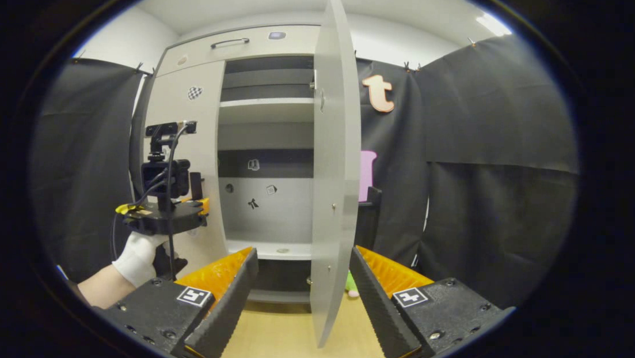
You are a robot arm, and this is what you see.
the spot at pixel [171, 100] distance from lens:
11 centimetres
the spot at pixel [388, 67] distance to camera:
31 centimetres
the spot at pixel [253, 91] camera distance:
21 centimetres
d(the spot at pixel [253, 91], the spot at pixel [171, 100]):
11 centimetres
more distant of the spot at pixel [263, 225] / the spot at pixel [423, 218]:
The spot at pixel [423, 218]
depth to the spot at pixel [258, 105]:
13 centimetres
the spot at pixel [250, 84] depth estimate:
19 centimetres
